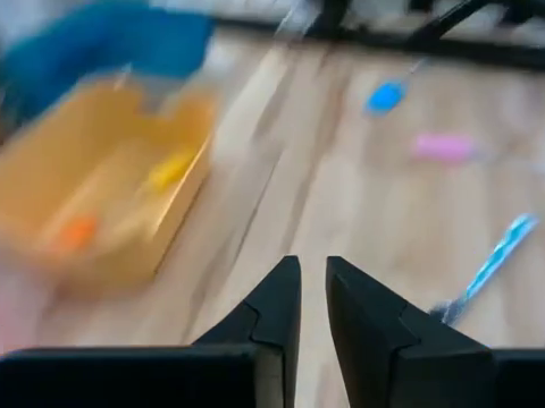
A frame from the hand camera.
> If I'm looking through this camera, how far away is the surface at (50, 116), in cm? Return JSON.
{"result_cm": 33.3}
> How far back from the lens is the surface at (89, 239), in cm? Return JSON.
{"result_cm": 33.9}
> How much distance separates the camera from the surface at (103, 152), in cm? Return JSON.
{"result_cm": 40.3}
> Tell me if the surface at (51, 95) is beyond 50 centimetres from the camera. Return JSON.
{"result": false}
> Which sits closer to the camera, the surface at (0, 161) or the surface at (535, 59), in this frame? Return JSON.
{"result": "surface at (0, 161)"}
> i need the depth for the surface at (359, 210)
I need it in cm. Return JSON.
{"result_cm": 36.4}
